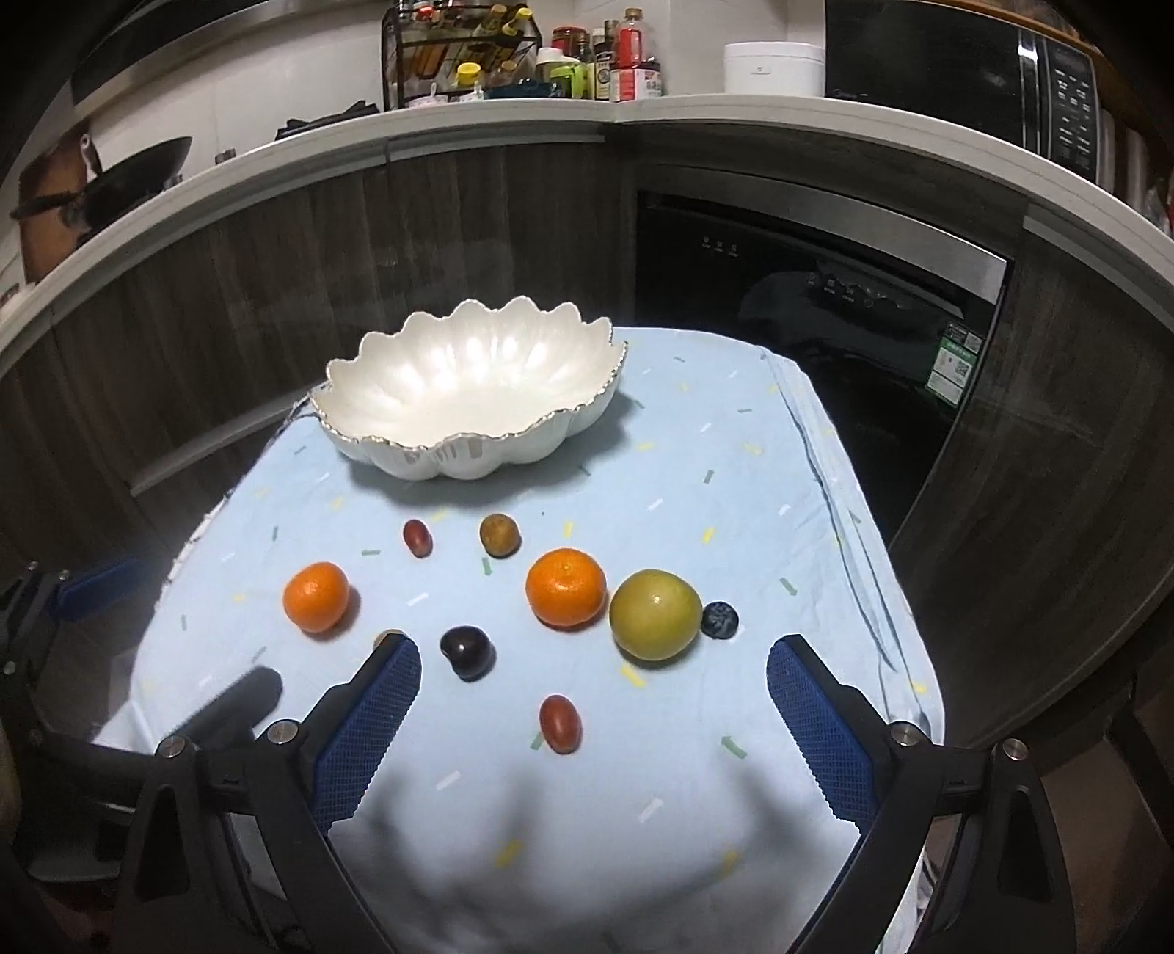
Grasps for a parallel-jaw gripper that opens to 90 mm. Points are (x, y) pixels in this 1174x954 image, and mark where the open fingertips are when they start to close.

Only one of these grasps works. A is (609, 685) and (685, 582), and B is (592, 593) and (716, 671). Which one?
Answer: A

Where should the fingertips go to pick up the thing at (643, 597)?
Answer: [[588, 625], [716, 635]]

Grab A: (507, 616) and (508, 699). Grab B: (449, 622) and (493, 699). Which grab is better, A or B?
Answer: B

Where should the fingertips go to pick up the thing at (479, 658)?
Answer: [[433, 676], [509, 638]]

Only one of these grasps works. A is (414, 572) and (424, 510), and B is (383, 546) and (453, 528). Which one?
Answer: B

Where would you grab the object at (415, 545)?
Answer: [[394, 553], [442, 527]]

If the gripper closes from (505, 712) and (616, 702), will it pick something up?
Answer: Yes

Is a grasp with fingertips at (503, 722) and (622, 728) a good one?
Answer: Yes

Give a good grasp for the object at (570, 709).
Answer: [[521, 726], [604, 724]]

